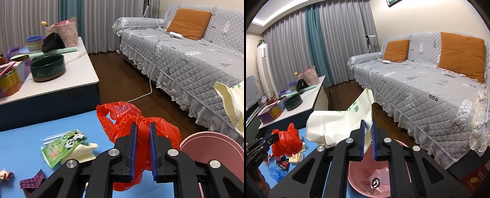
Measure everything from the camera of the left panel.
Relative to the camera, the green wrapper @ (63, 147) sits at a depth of 29 centimetres.
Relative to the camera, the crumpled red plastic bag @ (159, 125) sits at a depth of 13 centimetres.
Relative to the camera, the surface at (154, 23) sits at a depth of 166 centimetres.
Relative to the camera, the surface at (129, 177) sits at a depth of 6 centimetres.
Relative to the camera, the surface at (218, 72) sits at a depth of 51 centimetres.
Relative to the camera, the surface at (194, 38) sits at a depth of 113 centimetres.
